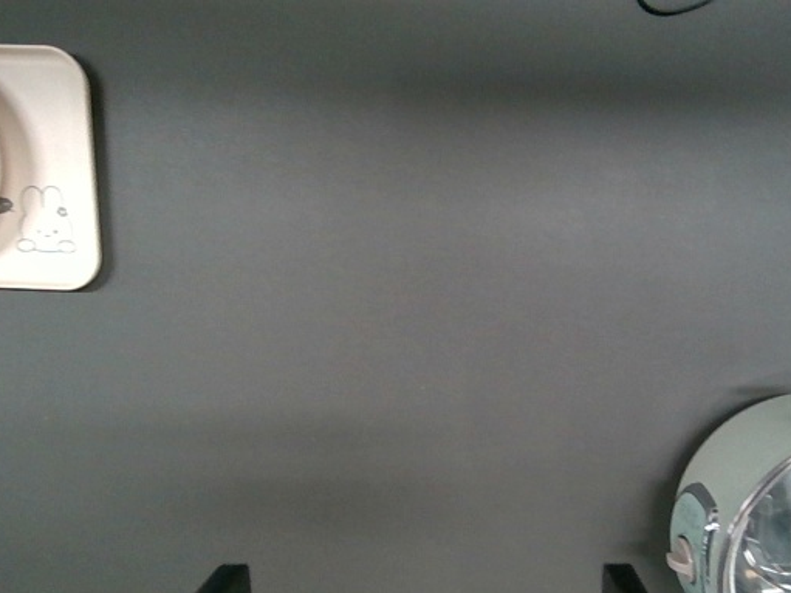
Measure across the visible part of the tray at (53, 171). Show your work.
Real size ≈ 22.3 cm
Opposite edges: (28, 47), (28, 288)
Size in pixels = 288 - 47 = 241 px
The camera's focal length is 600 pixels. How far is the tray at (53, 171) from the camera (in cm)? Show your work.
Depth = focal length × real size / size in pixels = 600 × 22.3 / 241 = 55.5 cm
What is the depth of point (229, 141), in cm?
55.7
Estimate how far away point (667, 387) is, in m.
0.581
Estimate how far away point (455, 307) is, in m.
0.576
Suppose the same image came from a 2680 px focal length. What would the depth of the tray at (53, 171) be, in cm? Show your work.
Depth = focal length × real size / size in pixels = 2680 × 22.3 / 241 = 248.0 cm
